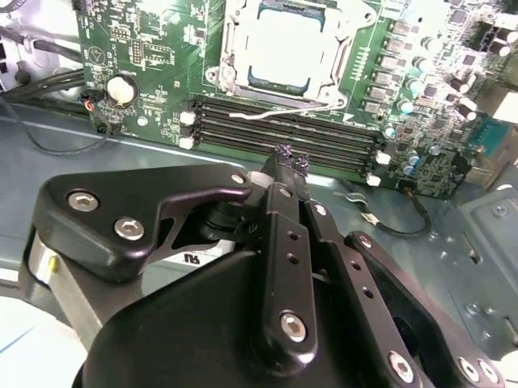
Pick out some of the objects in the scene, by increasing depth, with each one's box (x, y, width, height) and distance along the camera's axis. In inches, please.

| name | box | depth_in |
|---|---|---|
| green motherboard | [74, 0, 444, 198] | 8.5 |
| black cable | [0, 96, 113, 60] | 9.3 |
| black RAM slot | [193, 97, 186, 44] | 9.5 |
| black cable | [0, 26, 82, 37] | 9.5 |
| black RAM slot | [202, 112, 171, 40] | 9.8 |

